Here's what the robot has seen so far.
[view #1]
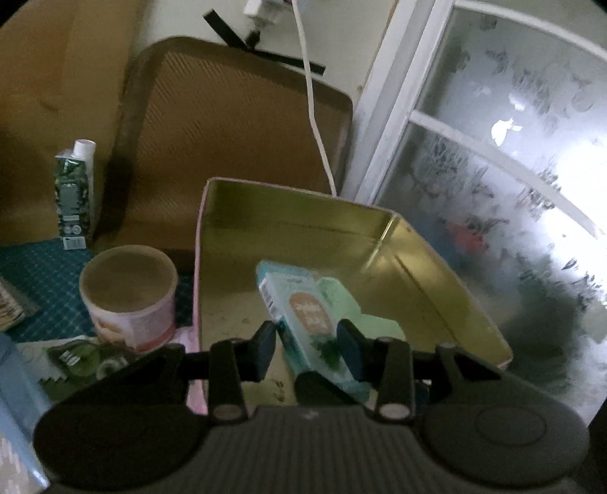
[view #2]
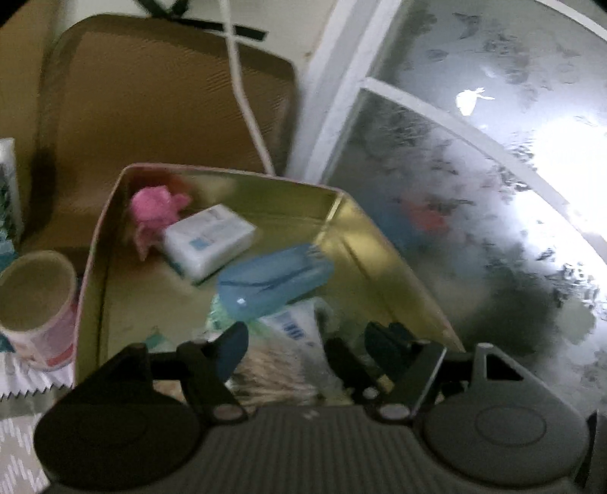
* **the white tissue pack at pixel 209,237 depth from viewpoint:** 26.7 cm
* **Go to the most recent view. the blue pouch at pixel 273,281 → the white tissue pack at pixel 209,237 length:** 8.0 cm
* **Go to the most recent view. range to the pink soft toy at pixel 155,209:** 24.6 cm
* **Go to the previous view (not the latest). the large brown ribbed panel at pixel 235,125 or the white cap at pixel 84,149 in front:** The white cap
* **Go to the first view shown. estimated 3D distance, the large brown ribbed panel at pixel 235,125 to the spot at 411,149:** 30.5 cm
